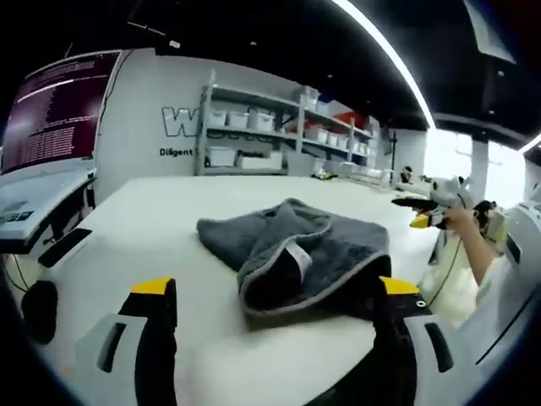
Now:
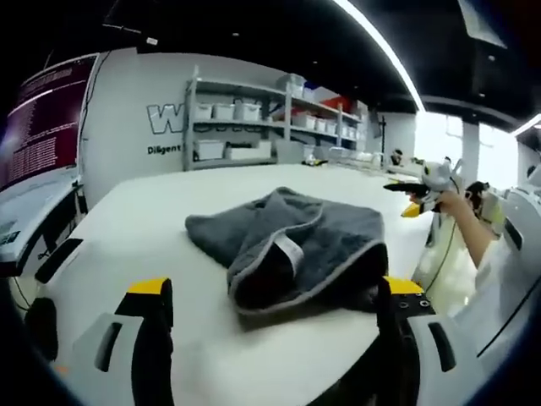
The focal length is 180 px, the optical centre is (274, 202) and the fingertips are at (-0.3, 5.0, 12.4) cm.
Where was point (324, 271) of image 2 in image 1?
[329, 278]
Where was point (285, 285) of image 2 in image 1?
[292, 290]
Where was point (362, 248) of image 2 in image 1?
[367, 258]
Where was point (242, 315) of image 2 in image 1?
[249, 315]
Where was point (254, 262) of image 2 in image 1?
[266, 264]
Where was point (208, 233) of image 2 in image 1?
[218, 237]
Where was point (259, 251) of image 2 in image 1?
[271, 254]
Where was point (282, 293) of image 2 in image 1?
[289, 296]
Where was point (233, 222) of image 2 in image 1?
[244, 229]
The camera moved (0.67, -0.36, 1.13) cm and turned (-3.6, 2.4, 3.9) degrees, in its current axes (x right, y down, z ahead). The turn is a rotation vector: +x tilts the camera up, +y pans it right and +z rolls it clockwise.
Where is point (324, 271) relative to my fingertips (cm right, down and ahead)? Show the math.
In image 1: (329, 278)
Lens distortion: too large to triangulate
Depth by eye ~ 17.5 cm
Right of the camera ~ 5.2 cm
Down from the camera ~ 7.2 cm
Offset = (right, down, depth) - fingertips = (5.2, 7.2, 17.5) - (-0.3, 5.0, 12.4) = (5.5, 2.2, 5.1) cm
Between the fingers? no
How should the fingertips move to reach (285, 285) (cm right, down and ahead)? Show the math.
In image 1: (292, 290)
Lens distortion: too large to triangulate
Depth by eye ~ 17.8 cm
Right of the camera ~ 1.2 cm
Down from the camera ~ 8.8 cm
Offset = (right, down, depth) - fingertips = (1.2, 8.8, 17.8) - (-0.3, 5.0, 12.4) = (1.5, 3.8, 5.4) cm
Between the fingers? no
